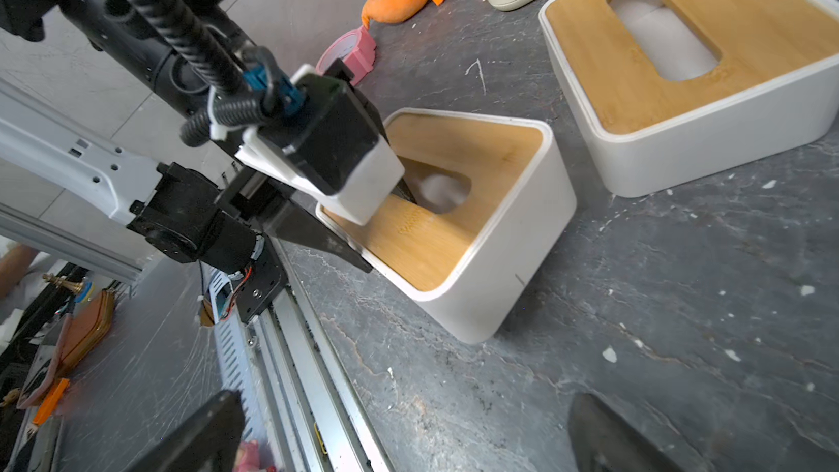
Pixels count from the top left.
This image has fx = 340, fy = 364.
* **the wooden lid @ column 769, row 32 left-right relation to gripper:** Right
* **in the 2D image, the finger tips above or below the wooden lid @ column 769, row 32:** Below
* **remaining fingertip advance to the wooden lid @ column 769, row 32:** 6.1 inches
